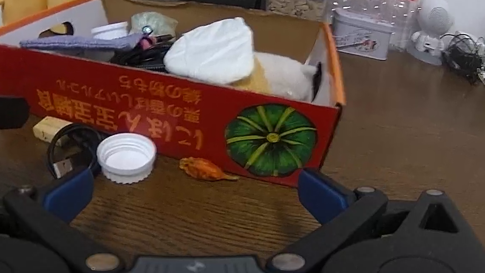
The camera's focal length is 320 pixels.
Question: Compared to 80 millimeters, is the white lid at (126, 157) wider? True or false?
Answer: false

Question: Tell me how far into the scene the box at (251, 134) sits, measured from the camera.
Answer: about 20 centimeters

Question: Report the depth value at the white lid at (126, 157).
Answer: about 21 centimeters

